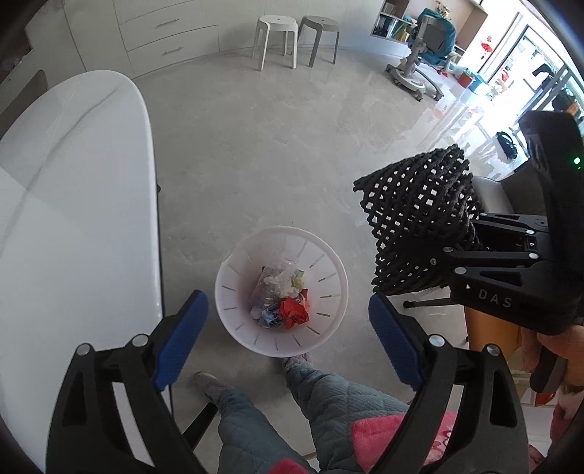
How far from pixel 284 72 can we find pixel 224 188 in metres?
1.165

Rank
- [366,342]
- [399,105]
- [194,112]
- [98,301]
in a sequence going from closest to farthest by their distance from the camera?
1. [98,301]
2. [366,342]
3. [194,112]
4. [399,105]

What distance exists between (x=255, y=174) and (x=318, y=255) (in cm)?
74.6

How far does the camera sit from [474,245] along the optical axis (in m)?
0.129

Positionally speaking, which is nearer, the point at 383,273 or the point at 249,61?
the point at 383,273

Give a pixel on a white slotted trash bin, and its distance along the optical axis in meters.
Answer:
(280, 292), 0.587 meters

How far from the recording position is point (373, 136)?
130.5cm

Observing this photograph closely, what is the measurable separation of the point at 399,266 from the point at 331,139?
4.111 ft

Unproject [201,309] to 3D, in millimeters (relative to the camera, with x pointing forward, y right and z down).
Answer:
(111, -46, 39)

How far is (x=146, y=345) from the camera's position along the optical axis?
0.224ft

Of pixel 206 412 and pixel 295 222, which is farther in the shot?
pixel 295 222

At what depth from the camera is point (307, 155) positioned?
1.173 metres

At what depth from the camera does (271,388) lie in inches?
31.19

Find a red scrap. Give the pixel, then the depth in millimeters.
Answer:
(294,310), 540 millimeters

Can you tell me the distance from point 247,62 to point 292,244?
70.50 inches

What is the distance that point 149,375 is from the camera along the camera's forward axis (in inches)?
2.26

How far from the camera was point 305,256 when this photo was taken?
1.687 ft

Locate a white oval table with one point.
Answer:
(72,219)

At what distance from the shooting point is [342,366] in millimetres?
857

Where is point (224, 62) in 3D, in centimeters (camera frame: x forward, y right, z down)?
(141.8, -53.0, -148.9)
